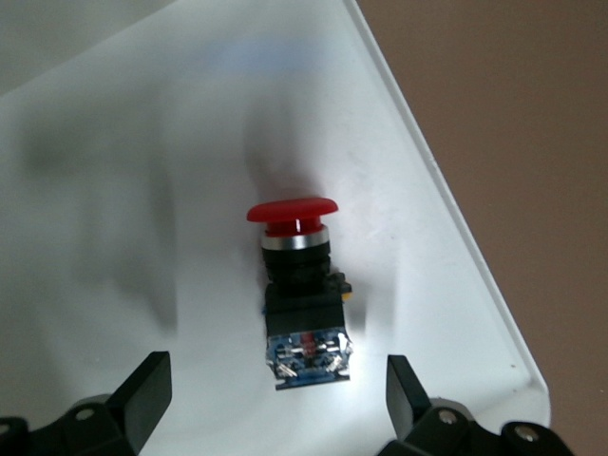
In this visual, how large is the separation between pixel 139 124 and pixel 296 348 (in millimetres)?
128

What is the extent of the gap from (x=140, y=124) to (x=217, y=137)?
0.122 feet

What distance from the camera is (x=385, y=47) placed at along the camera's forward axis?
30.3 cm

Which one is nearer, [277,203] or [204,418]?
[277,203]

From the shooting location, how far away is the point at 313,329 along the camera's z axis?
156 millimetres

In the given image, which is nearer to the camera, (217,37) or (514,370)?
(217,37)

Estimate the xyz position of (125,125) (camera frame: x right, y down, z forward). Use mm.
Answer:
(-87, -50, 175)

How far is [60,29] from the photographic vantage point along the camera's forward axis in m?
0.17

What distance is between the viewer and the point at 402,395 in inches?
4.79

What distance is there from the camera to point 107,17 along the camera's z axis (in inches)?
6.51

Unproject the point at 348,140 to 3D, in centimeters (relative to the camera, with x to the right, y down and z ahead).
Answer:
(2.0, -4.4, 17.9)

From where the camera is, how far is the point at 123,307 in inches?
7.26

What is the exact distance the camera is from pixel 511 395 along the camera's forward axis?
0.20 meters

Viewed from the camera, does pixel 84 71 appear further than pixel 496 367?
No

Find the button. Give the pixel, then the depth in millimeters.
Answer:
[299, 285], 159 millimeters

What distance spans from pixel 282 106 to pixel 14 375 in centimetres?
19.0

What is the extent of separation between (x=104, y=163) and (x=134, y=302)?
7.0 centimetres

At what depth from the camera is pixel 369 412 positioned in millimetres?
195
